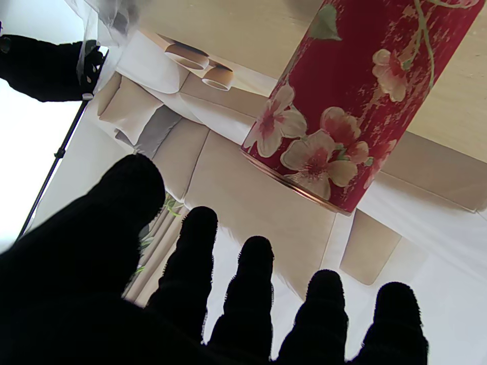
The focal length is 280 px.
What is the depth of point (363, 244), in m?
0.548
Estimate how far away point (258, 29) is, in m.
0.401
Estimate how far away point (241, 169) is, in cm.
71.8
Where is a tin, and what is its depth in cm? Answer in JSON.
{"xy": [352, 96], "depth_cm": 17.3}
